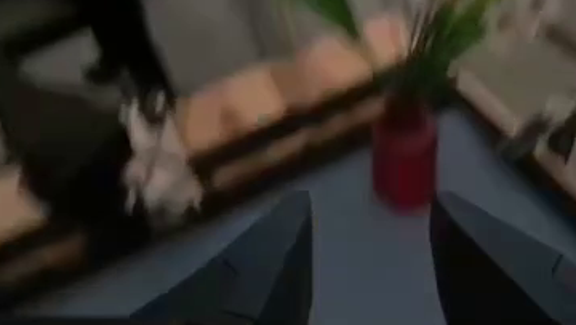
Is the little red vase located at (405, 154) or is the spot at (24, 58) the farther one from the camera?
The spot at (24, 58)
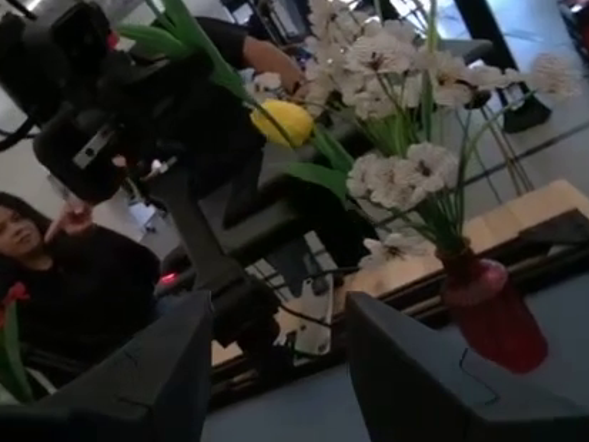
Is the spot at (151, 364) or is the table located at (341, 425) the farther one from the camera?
The table located at (341, 425)
